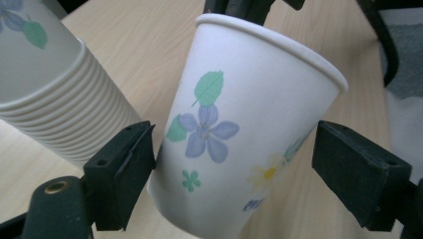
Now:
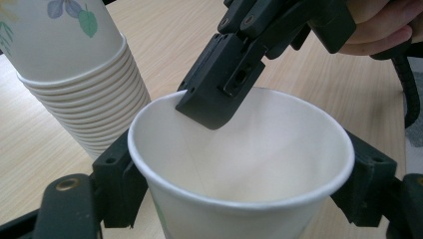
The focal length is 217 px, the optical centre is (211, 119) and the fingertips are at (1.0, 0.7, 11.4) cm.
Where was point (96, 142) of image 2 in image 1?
[79, 154]
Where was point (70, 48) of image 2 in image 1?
[22, 63]
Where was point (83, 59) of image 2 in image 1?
[40, 72]
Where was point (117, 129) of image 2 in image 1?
[96, 138]
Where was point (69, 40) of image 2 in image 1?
[19, 55]
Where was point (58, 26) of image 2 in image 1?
[2, 43]
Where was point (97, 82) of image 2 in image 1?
[62, 93]
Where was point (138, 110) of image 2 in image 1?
[114, 115]
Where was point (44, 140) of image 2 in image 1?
[31, 162]
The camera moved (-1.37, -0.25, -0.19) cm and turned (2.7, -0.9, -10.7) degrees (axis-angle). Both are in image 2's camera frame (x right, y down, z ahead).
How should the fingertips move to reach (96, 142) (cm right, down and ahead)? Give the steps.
Same point in image 1: (79, 154)
Lens distortion: small
Without the rotation = (79, 154) rotated by (-2.7, 0.9, 10.7) degrees = (78, 139)
Parallax in x = 78 - 96 = -18 px
Pixels from centre = 78 - 211 = -133 px
Depth = (focal length * move right - pixels from centre * move ahead) / parallax = (217 * (-1.37) - (-133) * (-0.19)) / (-18) = (-297.29 - 25.27) / (-18) = -322.56 / (-18) = 17.9 cm
Right of the camera = (x - centre x) * depth / focal length = (96 - 211) * 17.9 / 217 = -9.5 cm
Down from the camera = (y - centre y) * depth / focal length = (142 - 119) * 17.9 / 217 = 1.9 cm
From the fingertips = (right, down, depth) - fingertips = (-9.5, 1.9, 17.9) - (1.0, 0.7, 11.4) = (-10.5, 1.2, 6.5) cm
Between the fingers? no
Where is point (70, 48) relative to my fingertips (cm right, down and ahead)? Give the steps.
Same point in image 1: (22, 63)
Lens distortion: small
Without the rotation = (22, 63) rotated by (-2.7, 0.9, 10.7) degrees = (43, 42)
Parallax in x = 43 - 70 = -27 px
Pixels from centre = 43 - 211 = -168 px
Depth = (focal length * move right - pixels from centre * move ahead) / parallax = (217 * (-1.37) - (-168) * (-0.19)) / (-27) = (-297.29 - 31.92) / (-27) = -329.21 / (-27) = 12.2 cm
Right of the camera = (x - centre x) * depth / focal length = (70 - 211) * 12.2 / 217 = -7.9 cm
Down from the camera = (y - centre y) * depth / focal length = (48 - 119) * 12.2 / 217 = -4.0 cm
From the fingertips = (right, down, depth) - fingertips = (-7.9, -4.0, 12.2) - (1.0, 0.7, 11.4) = (-8.9, -4.7, 0.8) cm
Between the fingers? no
